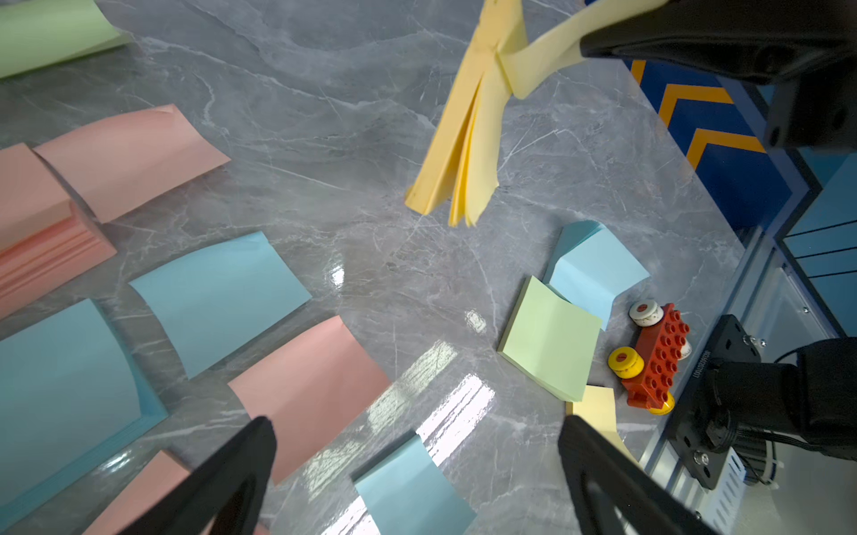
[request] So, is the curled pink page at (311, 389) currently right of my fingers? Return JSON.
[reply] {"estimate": false}
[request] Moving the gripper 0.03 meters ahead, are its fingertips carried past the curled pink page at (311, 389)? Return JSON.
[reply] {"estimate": false}
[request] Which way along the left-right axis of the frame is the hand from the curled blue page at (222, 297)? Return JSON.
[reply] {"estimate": "right"}
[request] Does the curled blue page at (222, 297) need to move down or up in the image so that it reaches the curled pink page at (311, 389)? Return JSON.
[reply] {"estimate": "down"}
